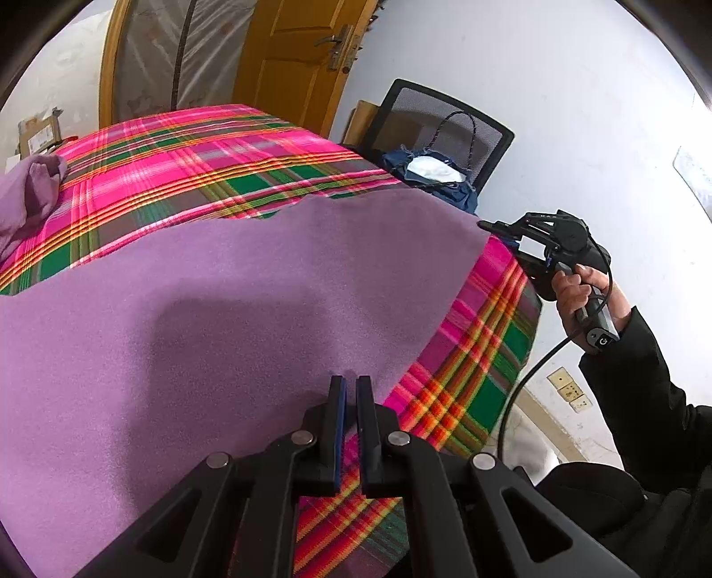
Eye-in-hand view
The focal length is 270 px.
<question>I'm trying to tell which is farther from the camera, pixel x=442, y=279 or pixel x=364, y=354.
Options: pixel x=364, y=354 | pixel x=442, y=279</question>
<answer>pixel x=442, y=279</answer>
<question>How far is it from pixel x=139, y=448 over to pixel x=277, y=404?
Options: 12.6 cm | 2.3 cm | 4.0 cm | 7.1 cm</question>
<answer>7.1 cm</answer>
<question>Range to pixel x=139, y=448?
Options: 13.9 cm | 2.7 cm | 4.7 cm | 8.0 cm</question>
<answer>8.0 cm</answer>
